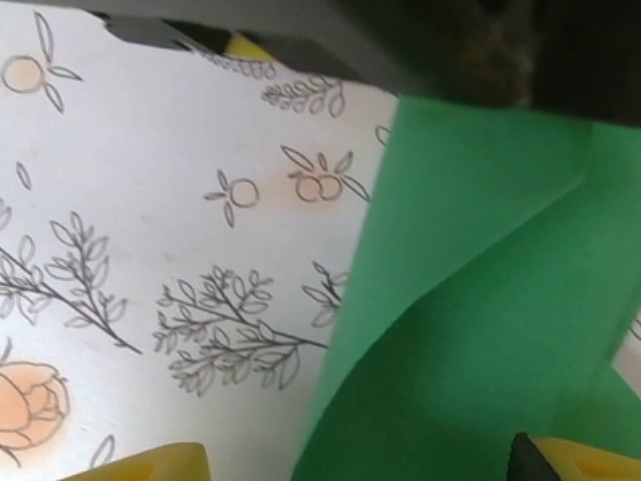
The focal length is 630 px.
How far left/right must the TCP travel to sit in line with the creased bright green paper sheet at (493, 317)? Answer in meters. right by 0.022
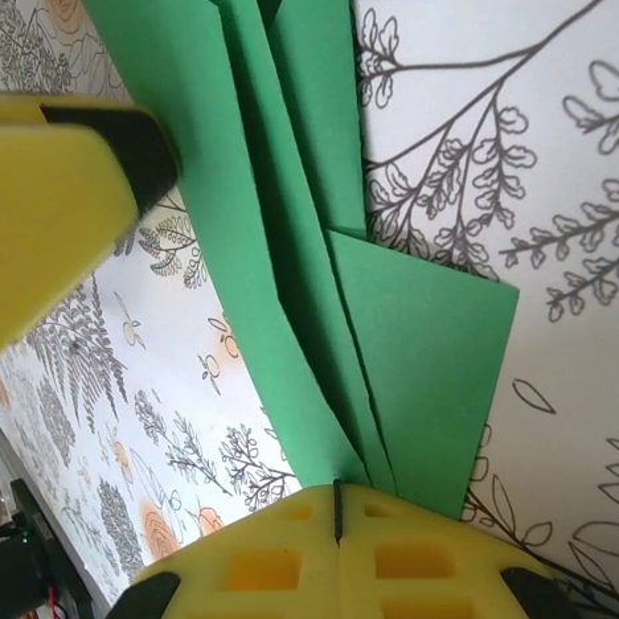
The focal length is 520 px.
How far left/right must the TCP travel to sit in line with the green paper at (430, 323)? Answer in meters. right by 0.012
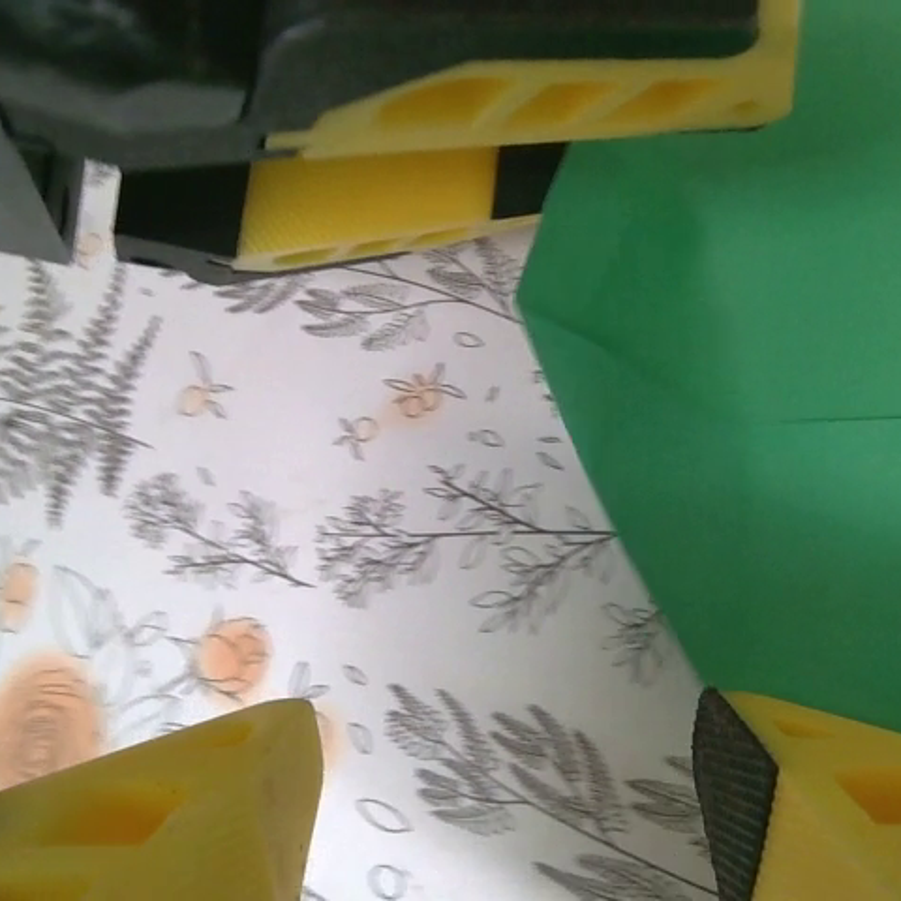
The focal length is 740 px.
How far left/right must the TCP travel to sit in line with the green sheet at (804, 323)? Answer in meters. right by 0.054
